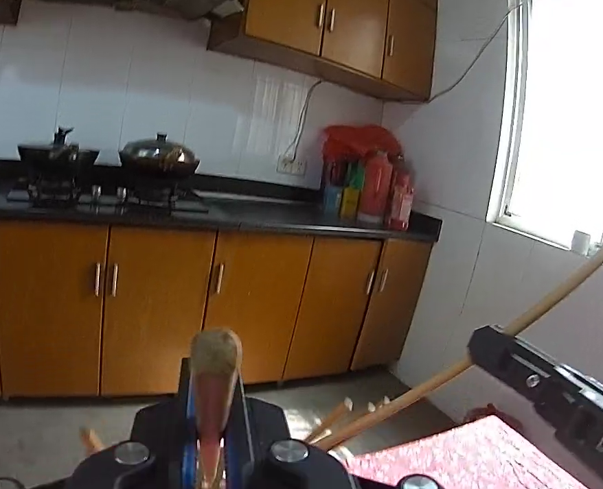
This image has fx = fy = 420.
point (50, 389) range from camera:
1.2 m
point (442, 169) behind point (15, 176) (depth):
0.6 m
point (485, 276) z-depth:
1.8 m
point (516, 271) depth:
1.7 m
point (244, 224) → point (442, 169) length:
1.1 m
